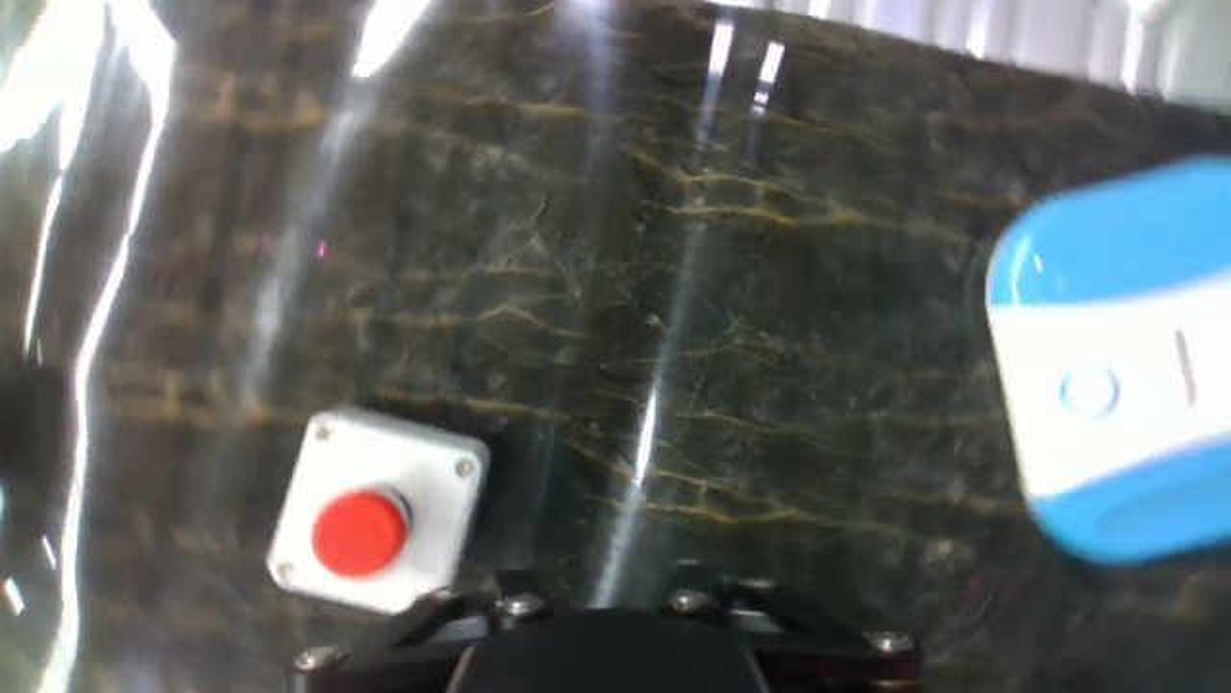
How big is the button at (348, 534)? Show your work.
Actual size: about 3.4 cm
Opposite edges: (312, 534), (406, 534)
Size in pixels = 406 - 312 = 94 px
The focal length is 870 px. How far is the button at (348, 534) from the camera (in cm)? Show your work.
Depth = focal length * actual size / size in pixels = 870 * 3.4 / 94 = 31.5 cm
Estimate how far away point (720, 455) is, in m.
0.424
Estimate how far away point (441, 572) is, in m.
0.357
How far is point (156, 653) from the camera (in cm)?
41.5
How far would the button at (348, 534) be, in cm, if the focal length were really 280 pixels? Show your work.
Depth = focal length * actual size / size in pixels = 280 * 3.4 / 94 = 10.1 cm
